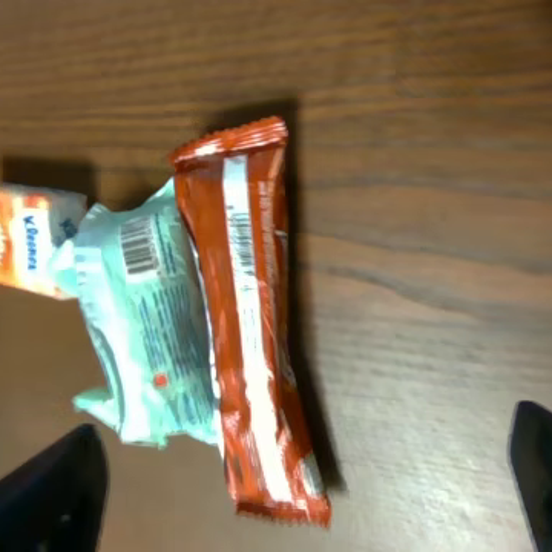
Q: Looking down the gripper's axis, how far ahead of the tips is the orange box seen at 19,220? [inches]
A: 6.1
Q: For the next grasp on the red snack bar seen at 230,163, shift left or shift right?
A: left
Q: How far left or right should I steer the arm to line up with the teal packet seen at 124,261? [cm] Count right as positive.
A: -7.1
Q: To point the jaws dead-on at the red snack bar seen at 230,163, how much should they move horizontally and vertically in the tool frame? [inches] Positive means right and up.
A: (-1.0, 1.2)
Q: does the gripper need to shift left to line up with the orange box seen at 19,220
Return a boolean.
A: True
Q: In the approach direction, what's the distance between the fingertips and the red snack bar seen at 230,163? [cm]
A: 12.3
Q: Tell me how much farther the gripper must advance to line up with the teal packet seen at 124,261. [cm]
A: 11.8
